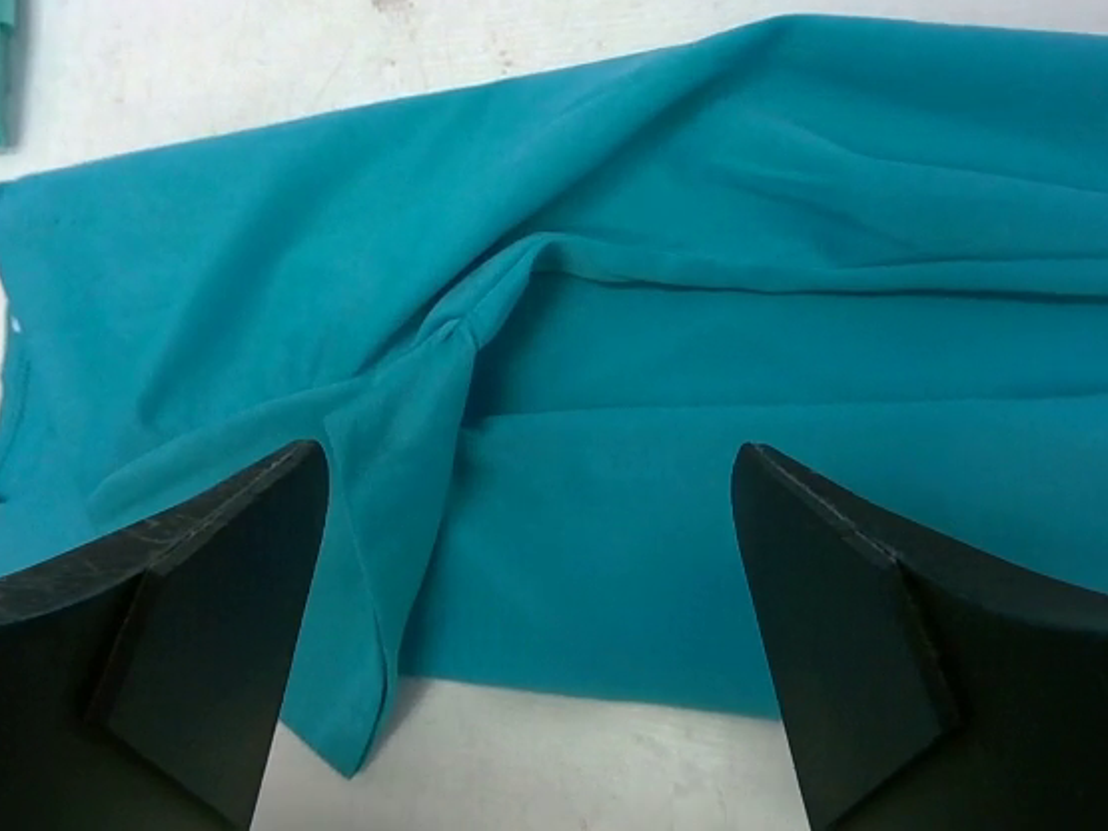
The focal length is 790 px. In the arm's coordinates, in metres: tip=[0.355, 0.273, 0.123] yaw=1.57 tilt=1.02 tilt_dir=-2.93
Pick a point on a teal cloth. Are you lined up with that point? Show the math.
Teal cloth: at (859, 246)
Spot straight below the gripper: (627, 445)
Offset right in the picture ≈ 0.073 m
Offset up in the picture ≈ 0.061 m
Picture right, in the arm's axes = (cos(yaw), sin(yaw)) = (cos(1.57), sin(1.57)) = (0.001, 1.000)
Picture up, in the arm's axes = (-sin(yaw), cos(yaw)) = (-1.000, 0.001)
Move = offset right × picture right + offset up × picture up = 0.073 × (0.001, 1.000) + 0.061 × (-1.000, 0.001) = (-0.061, 0.073) m
New position = tip + move = (0.355, 0.273) + (-0.061, 0.073) = (0.294, 0.346) m
Distance to move = √((-0.061)² + 0.073²) = 0.095 m
Lined up (within 0.02 m)? 0.095 ≥ 0.02, so no
